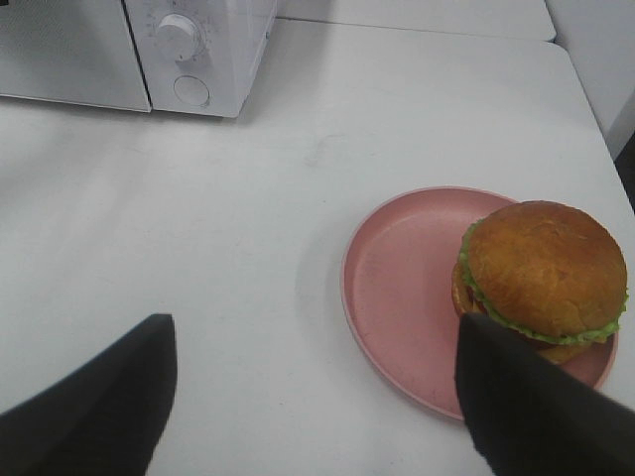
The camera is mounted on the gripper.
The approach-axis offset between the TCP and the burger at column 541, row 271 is 17.2 cm.
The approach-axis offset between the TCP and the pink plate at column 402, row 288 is 25.1 cm.
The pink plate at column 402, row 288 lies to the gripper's right.
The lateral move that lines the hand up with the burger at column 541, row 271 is 14.1 cm right.
